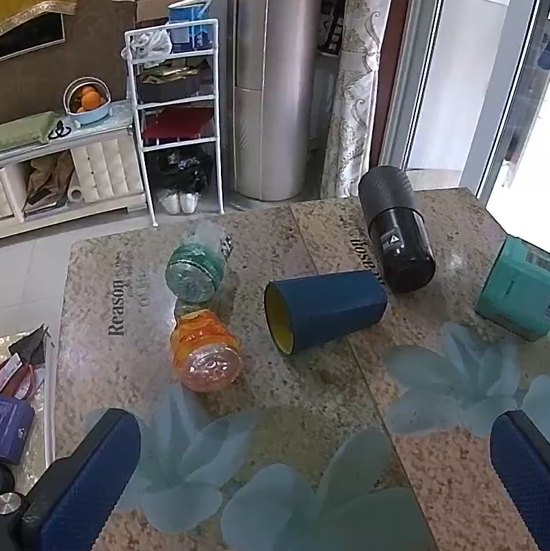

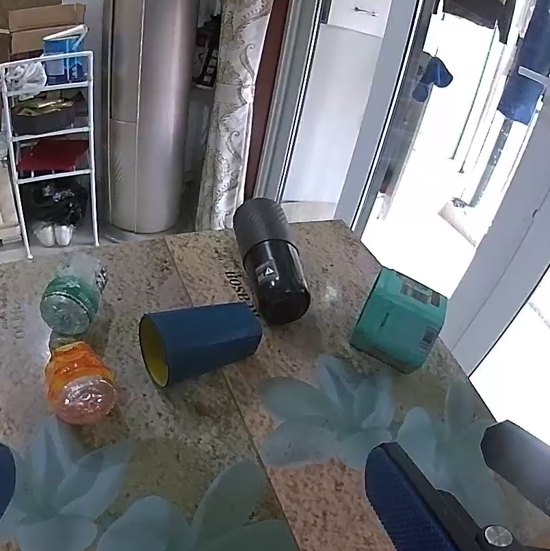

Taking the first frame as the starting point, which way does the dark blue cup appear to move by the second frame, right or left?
left

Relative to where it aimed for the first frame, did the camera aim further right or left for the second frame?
right

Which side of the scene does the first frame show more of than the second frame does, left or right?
left

